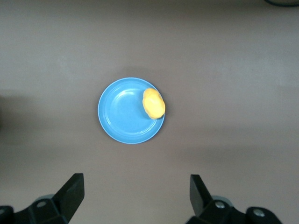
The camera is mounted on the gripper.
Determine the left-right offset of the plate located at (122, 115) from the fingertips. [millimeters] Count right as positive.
-72
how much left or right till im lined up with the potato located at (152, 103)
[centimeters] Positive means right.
2.0
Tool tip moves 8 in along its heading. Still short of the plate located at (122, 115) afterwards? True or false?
true
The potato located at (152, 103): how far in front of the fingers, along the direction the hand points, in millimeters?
344
